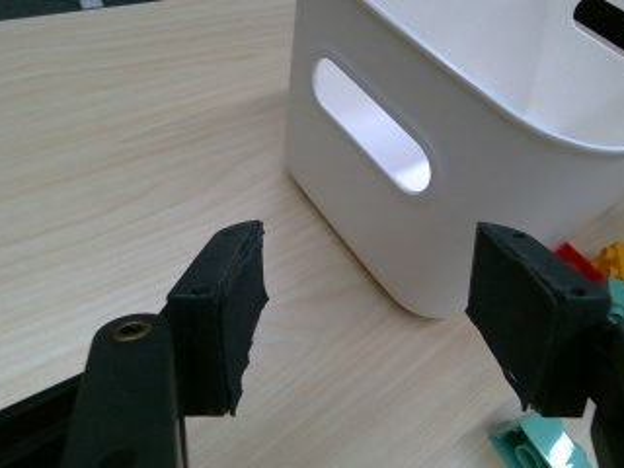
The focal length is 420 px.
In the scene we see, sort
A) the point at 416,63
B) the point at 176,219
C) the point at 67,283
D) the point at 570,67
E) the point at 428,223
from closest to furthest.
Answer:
the point at 416,63
the point at 428,223
the point at 67,283
the point at 176,219
the point at 570,67

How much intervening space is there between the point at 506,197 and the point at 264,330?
0.470ft

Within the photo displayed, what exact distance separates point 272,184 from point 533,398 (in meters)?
0.244

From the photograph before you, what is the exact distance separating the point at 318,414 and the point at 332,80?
20.5cm

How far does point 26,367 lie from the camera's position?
20.7 centimetres

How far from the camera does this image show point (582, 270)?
265 millimetres

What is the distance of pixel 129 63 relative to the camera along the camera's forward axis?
0.354 meters

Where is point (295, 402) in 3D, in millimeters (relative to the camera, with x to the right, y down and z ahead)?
(-8, 85, 214)

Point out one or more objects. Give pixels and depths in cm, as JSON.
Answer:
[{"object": "table", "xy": [98, 147], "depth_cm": 29.5}, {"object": "white bin", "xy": [507, 147], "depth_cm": 13.9}]

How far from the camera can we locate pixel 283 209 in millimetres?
286

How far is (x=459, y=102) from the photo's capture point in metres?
0.146

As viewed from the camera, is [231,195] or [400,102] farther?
[231,195]

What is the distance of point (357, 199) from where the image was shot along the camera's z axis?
22.8 cm

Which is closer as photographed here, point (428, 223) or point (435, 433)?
point (428, 223)

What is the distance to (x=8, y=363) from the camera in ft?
0.679

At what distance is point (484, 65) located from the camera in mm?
371

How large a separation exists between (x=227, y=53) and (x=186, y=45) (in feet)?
0.118

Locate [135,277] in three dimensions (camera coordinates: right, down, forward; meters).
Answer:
(-0.099, 0.025, 0.242)
